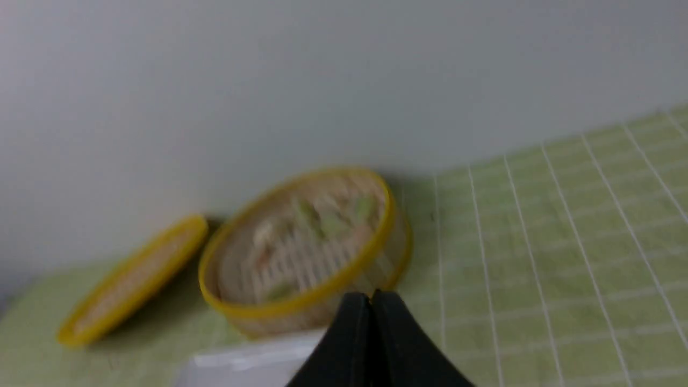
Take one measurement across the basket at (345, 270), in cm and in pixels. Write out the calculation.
True span ≈ 23.6 cm
Edge pixels: (211, 306), (395, 203)
Span in pixels = √((395 − 211)² + (306 − 203)²) = 211 px
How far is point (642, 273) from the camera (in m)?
0.432
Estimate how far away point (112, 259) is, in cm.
88.7
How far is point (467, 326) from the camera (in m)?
0.464
